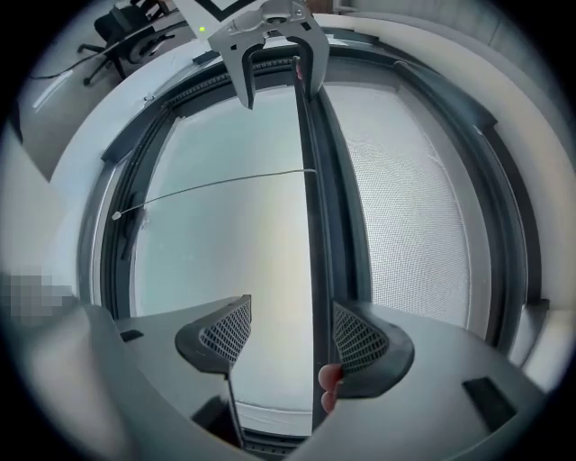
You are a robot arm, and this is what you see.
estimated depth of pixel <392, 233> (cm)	15.6
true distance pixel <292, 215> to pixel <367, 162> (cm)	14.3
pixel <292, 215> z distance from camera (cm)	18.1
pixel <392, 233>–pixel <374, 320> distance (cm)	13.5
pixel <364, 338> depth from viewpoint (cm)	6.3
